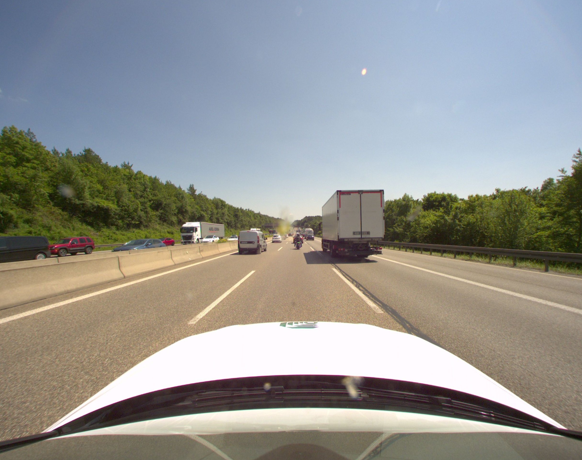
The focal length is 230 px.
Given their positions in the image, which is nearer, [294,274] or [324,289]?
[324,289]

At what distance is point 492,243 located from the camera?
21425 mm

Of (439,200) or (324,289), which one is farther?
(439,200)

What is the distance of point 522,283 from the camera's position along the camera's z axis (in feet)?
21.9

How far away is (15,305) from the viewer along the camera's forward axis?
529cm

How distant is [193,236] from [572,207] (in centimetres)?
4423

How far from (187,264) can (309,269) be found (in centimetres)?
687

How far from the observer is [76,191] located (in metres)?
37.7

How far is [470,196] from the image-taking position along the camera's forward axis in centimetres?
2570

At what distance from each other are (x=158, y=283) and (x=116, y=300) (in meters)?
1.92

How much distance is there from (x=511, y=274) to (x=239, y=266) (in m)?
10.9

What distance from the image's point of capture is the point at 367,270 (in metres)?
9.49

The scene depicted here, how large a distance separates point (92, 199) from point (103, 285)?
43.3m

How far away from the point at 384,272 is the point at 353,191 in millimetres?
4963

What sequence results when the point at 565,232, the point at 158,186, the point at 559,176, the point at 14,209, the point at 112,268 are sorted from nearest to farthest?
the point at 112,268 < the point at 559,176 < the point at 565,232 < the point at 14,209 < the point at 158,186

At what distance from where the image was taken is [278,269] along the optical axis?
10.2m

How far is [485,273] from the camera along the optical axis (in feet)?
27.4

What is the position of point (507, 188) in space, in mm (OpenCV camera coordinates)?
(27910, -5307, 29462)

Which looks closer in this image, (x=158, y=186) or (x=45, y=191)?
(x=45, y=191)

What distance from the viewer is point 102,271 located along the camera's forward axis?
310 inches

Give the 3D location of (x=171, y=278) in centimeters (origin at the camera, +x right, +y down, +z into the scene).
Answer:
(-427, 173, 844)

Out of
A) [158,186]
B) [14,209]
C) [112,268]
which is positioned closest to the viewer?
[112,268]

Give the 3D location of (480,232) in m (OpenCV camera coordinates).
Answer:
(18.31, 0.27, 22.06)
